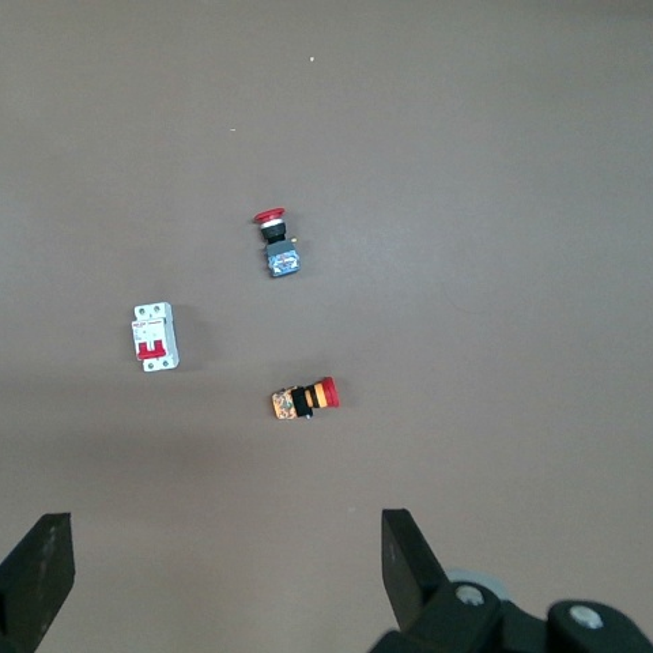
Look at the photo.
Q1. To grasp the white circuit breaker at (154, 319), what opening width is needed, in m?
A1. 0.044 m

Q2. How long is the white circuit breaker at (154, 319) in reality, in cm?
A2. 7.9 cm

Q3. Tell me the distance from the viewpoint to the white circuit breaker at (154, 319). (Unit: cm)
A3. 60.6 cm

